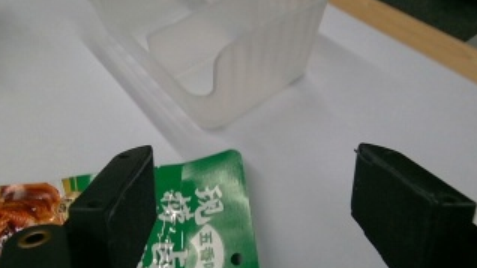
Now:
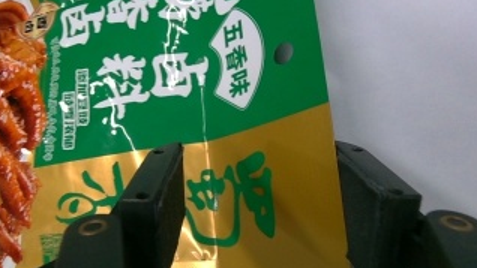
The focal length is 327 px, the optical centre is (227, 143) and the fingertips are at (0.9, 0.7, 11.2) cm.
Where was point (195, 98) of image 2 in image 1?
out of view
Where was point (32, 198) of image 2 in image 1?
out of view
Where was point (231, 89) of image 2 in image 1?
out of view
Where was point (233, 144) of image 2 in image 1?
out of view
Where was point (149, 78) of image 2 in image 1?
[148, 258]
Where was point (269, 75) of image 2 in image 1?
out of view
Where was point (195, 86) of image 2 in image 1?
[178, 266]
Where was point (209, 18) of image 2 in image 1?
[190, 225]
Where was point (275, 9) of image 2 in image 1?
[232, 231]
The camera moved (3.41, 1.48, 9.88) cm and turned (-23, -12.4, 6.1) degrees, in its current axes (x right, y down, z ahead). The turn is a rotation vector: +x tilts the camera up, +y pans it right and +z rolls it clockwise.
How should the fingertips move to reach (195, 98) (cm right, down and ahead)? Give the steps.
Match in image 1: out of view, so can't triangulate
Depth by eye ~ 13.1 cm
Right of the camera = (x - centre x) * depth / focal length = (195 - 227) * 13.1 / 327 = -1.3 cm
Down from the camera = (y - centre y) * depth / focal length = (98 - 143) * 13.1 / 327 = -1.8 cm
From the fingertips = (right, down, depth) - fingertips = (-1.3, -1.8, 13.1) - (0.9, 0.7, 11.2) = (-2.2, -2.5, 1.9) cm
Between the fingers? no
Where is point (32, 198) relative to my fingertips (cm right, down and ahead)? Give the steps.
Match in image 1: out of view, so can't triangulate
Depth by eye ~ 14.4 cm
Right of the camera = (x - centre x) * depth / focal length = (32 - 227) * 14.4 / 327 = -8.6 cm
Down from the camera = (y - centre y) * depth / focal length = (198 - 143) * 14.4 / 327 = 2.4 cm
From the fingertips = (right, down, depth) - fingertips = (-8.6, 2.4, 14.4) - (0.9, 0.7, 11.2) = (-9.5, 1.7, 3.2) cm
Between the fingers? no
